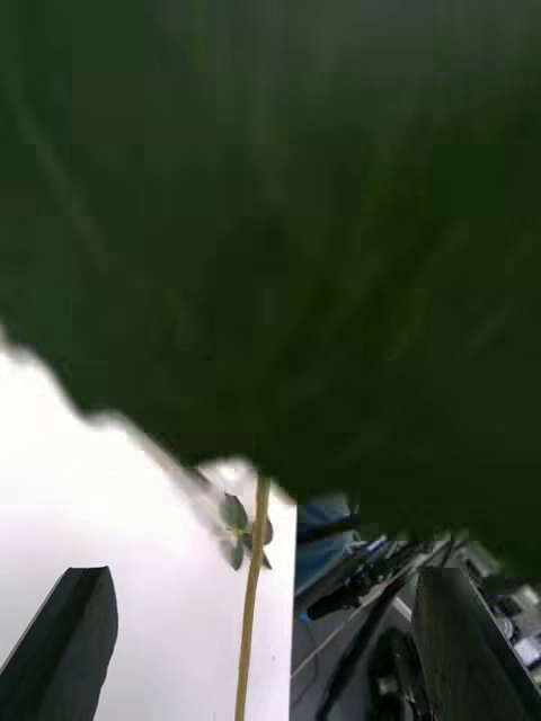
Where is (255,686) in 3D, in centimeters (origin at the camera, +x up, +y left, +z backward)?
(-30.4, 1.2, -40.6)

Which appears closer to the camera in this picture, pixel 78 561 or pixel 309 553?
pixel 78 561

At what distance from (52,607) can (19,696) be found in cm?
1.6

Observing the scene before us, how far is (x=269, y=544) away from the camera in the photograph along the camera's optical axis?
0.62m

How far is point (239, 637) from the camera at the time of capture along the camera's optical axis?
1.434 feet

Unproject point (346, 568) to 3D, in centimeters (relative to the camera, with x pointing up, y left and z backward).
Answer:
(-53.2, -20.1, -112.4)

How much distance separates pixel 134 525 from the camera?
17.31 inches

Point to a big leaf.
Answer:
[272,227]

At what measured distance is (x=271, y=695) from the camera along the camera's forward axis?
413 mm

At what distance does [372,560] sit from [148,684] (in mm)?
912

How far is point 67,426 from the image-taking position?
471 mm

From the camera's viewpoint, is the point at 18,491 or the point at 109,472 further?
the point at 109,472

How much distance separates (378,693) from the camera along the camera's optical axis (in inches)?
74.00

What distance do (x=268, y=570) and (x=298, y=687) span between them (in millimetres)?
1448

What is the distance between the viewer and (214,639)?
1.343ft

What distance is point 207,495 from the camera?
1.938 feet

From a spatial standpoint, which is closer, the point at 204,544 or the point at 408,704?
the point at 204,544
